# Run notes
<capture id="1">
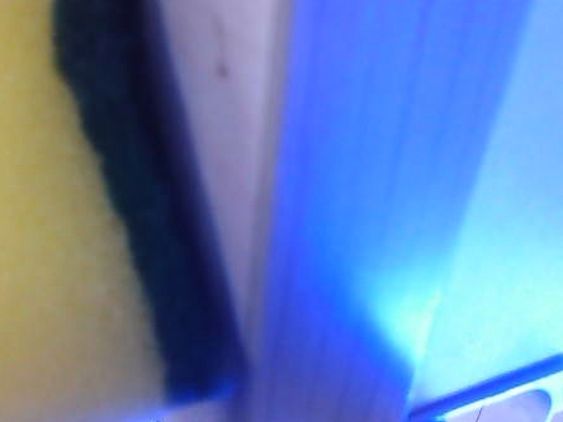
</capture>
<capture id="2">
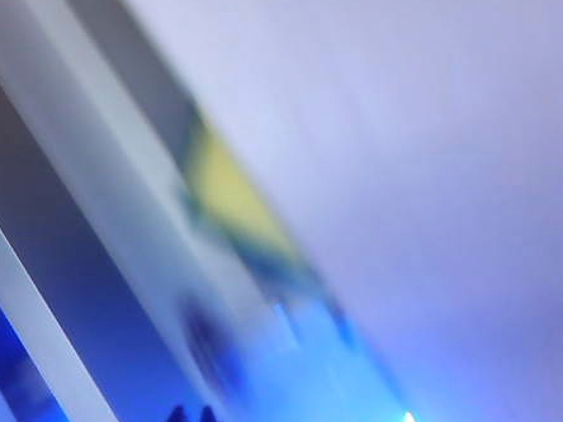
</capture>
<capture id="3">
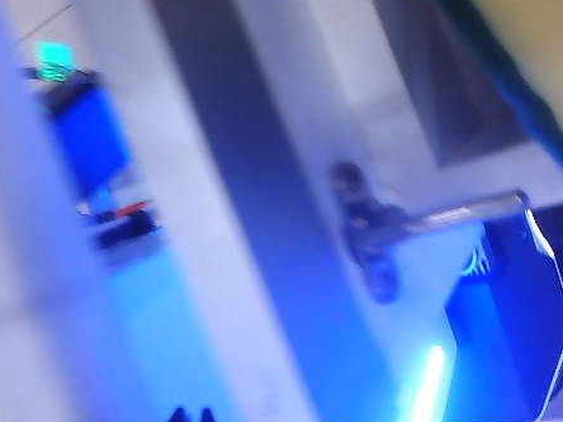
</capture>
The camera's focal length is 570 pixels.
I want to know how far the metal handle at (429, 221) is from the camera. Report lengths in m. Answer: About 0.155 m.
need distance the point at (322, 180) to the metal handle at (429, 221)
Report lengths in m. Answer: About 0.030 m.
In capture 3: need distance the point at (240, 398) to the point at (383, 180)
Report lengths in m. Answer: About 0.082 m.
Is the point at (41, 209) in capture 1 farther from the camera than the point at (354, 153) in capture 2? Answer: No.
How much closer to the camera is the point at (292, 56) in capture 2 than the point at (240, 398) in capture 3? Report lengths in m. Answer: 0.032 m.
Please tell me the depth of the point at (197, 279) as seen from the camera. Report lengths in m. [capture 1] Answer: About 0.075 m.
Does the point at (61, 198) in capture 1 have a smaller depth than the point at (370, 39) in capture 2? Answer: Yes.
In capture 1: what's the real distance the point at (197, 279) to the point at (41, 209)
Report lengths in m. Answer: About 0.021 m.
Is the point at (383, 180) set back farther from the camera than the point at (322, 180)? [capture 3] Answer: Yes.
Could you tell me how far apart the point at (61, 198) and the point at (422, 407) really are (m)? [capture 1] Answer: About 0.065 m.
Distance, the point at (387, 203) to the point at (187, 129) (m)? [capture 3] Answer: About 0.080 m.
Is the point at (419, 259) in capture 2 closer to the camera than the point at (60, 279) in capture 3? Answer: Yes.
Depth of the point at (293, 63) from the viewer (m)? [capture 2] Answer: About 0.099 m.
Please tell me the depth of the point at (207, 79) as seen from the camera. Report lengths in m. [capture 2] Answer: About 0.107 m.
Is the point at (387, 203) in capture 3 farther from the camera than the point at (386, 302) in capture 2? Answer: Yes.
